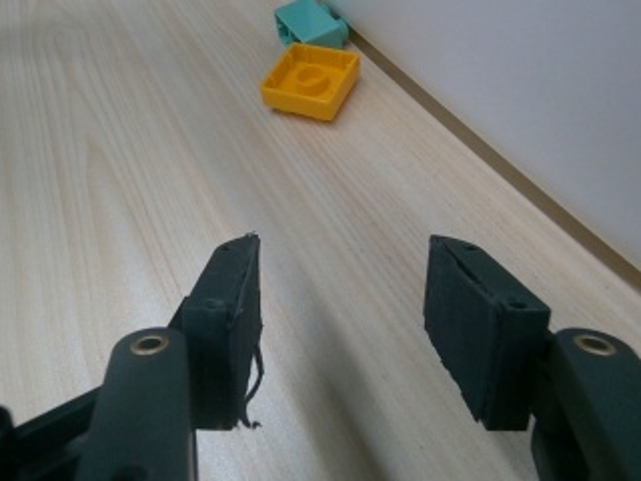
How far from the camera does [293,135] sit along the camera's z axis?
7.06 inches

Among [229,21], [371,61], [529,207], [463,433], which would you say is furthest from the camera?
[229,21]

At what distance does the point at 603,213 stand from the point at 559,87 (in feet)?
0.122

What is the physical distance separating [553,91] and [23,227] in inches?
7.53

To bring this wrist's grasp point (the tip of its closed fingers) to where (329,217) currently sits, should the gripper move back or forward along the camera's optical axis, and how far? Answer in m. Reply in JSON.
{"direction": "forward", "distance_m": 0.043}

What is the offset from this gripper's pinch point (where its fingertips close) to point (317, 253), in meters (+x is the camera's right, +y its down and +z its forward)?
(-0.006, -0.002, 0.036)

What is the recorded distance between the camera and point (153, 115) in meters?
0.196

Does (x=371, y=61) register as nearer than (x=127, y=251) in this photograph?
No

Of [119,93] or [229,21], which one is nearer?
[119,93]

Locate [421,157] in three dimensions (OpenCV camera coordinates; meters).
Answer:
(0.038, -0.031, 0.166)

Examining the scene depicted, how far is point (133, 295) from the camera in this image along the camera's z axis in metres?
0.147

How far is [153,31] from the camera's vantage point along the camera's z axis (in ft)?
0.764

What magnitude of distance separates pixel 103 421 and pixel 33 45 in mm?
271

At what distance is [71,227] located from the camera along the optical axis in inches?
6.55

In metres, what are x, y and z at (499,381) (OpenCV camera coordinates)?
(0.026, 0.021, 0.064)

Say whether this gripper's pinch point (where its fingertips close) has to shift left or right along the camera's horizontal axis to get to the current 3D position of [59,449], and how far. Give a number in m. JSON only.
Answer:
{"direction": "left", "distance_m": 0.043}

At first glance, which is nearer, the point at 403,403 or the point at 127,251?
the point at 403,403

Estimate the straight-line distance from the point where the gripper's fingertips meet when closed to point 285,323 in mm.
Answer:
35

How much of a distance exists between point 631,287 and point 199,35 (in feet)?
0.722

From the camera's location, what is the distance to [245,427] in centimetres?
12.1

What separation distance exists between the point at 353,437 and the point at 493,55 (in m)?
0.116

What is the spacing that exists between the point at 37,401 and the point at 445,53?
17.3 centimetres

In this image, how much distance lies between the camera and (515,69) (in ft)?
0.408

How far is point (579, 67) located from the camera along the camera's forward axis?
10.6 cm

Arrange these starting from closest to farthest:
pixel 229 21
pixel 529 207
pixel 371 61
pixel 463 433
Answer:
pixel 463 433, pixel 529 207, pixel 371 61, pixel 229 21

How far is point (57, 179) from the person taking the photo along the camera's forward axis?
0.595 ft

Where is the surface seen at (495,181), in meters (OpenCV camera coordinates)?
(0.062, -0.021, 0.157)
